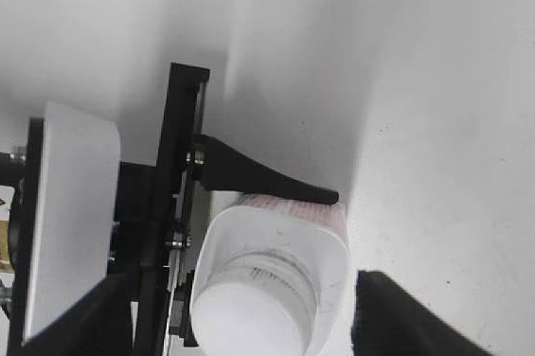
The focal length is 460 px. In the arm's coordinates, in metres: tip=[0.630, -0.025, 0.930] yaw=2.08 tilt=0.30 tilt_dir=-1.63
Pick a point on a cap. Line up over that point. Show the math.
Cap: pixel (255, 328)
Going straight down, the gripper lands at: (263, 270)
Offset right in the image ≈ -0.002 m
Offset up in the image ≈ -0.017 m
Image right, in the arm's axes = (cos(yaw), sin(yaw)) = (cos(2.08), sin(2.08)) = (-0.487, 0.873)
Image up, in the arm's axes = (-sin(yaw), cos(yaw)) = (-0.873, -0.487)
Move = offset right × image right + offset up × image up = -0.002 × (-0.487, 0.873) + (-0.017) × (-0.873, -0.487) = (0.016, 0.007) m
Target = tip + move = (0.630, -0.025) + (0.016, 0.007) = (0.646, -0.018) m
Length of the move = √(0.016² + 0.007²) = 0.017 m
Lined up before moving (within 0.02 m)? 0.017 < 0.02, so yes
